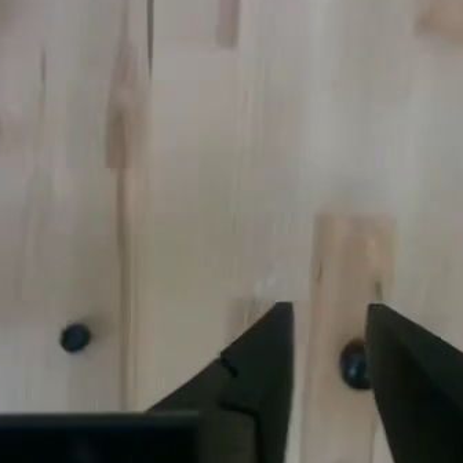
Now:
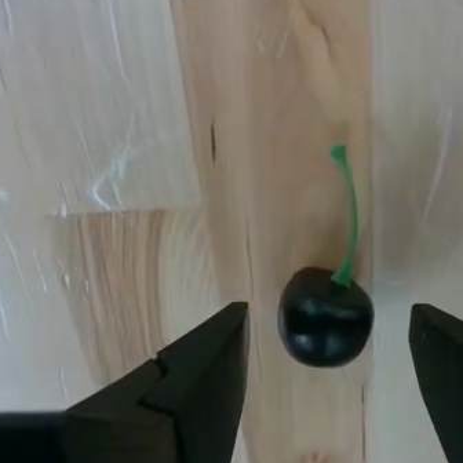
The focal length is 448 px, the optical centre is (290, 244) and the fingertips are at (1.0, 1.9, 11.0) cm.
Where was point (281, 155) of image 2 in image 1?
[350, 284]
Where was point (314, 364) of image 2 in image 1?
[356, 387]
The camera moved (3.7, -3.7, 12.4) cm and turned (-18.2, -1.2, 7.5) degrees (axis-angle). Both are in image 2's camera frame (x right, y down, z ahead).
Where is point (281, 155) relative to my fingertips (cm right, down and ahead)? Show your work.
Same point in image 1: (350, 284)
Lens distortion: small
Corrected for the turn = (350, 284) rotated by (18.2, 1.2, -7.5) degrees = (357, 131)
Shift in x = 357 - 281 = 76 px
Pixels from centre = 357 - 290 = 67 px
Depth = (focal length * move right - pixels from centre * move ahead) / shift = (448 * 3.7 - 67 * 12.4) / 76 = (1657.6 - 830.8) / 76 = 826.8 / 76 = 10.9 cm
Right of the camera = (x - centre x) * depth / focal length = (281 - 290) * 10.9 / 448 = -0.2 cm
Down from the camera = (y - centre y) * depth / focal length = (155 - 244) * 10.9 / 448 = -2.2 cm
From the fingertips = (right, down, depth) - fingertips = (-0.2, -2.2, 10.9) - (1.0, 1.9, 11.0) = (-1.2, -4.1, -0.1) cm
If I closed now, would that point be between the fingertips? no
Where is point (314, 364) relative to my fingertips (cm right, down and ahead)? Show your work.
Same point in image 1: (356, 387)
Lens distortion: small
Corrected for the turn = (356, 387) rotated by (18.2, 1.2, -7.5) degrees = (371, 231)
Shift in y = 231 - 364 = -133 px
Pixels from centre = 231 - 244 = -13 px
Depth = (focal length * move down - pixels from centre * move ahead) / shift = (448 * (-3.7) - (-13) * 12.4) / (-133) = (-1657.6 - (-161.2)) / (-133) = -1496.4 / (-133) = 11.3 cm
Right of the camera = (x - centre x) * depth / focal length = (314 - 290) * 11.3 / 448 = 0.6 cm
Down from the camera = (y - centre y) * depth / focal length = (364 - 244) * 11.3 / 448 = 3.0 cm
From the fingertips = (right, down, depth) - fingertips = (0.6, 3.0, 11.3) - (1.0, 1.9, 11.0) = (-0.4, 1.1, 0.3) cm
If I closed now, would that point be between the fingertips? maybe
